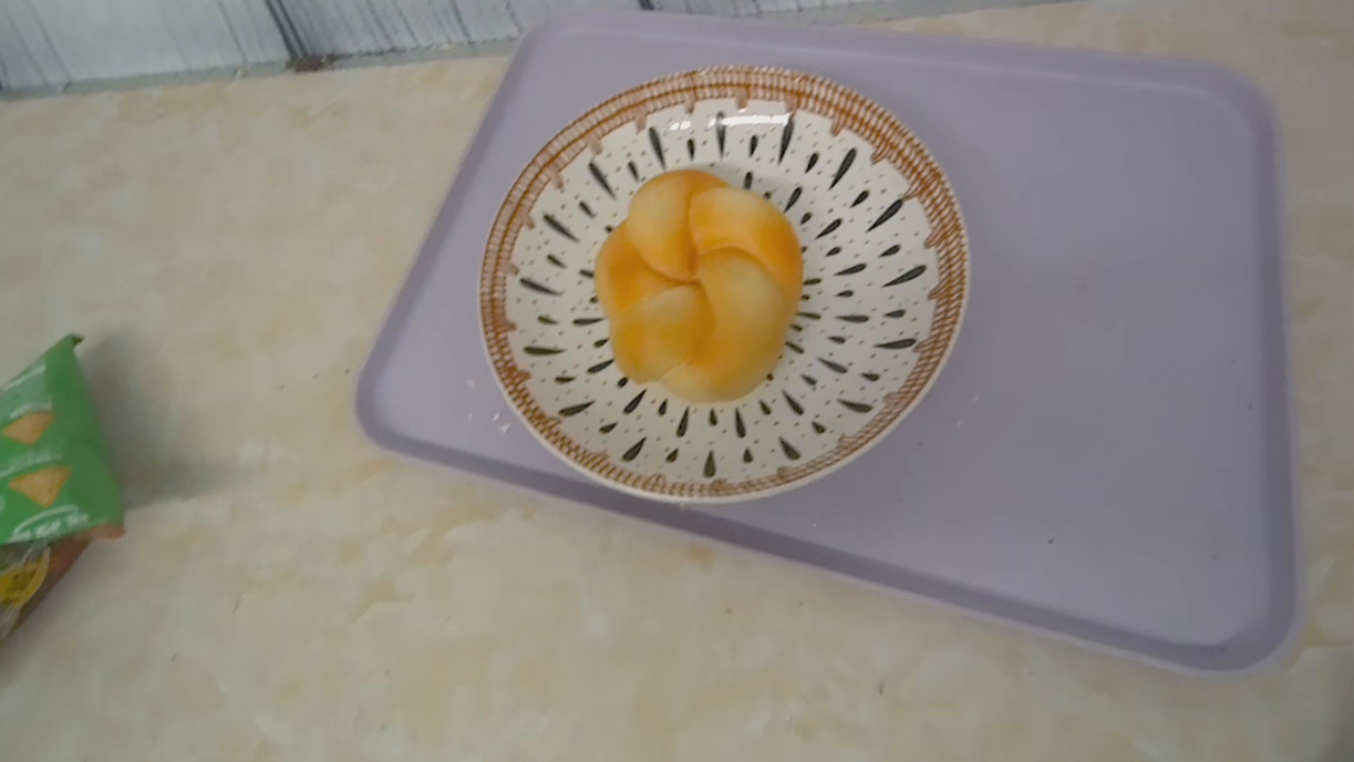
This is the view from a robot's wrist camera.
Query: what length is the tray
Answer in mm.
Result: 379
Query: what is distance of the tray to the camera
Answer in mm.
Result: 298
